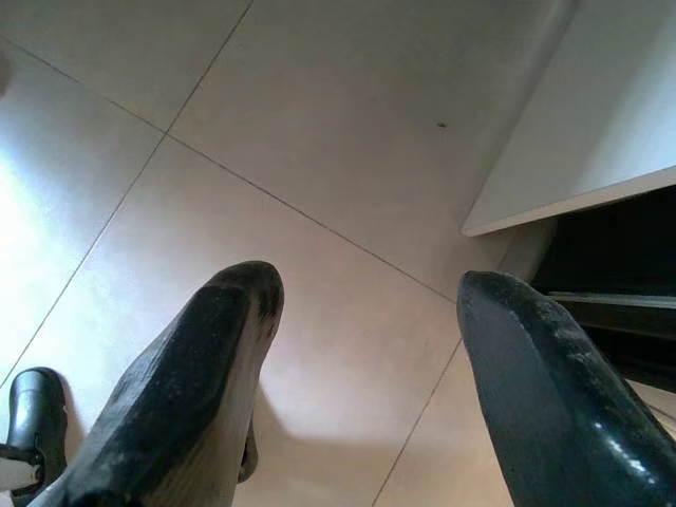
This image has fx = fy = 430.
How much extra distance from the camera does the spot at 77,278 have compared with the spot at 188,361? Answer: ~0.577 metres
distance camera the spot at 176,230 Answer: ~0.654 metres
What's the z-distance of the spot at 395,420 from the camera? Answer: ~0.664 metres
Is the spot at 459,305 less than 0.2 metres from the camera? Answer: yes
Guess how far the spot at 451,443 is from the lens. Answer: ~0.669 metres
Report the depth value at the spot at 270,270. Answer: ~0.097 metres
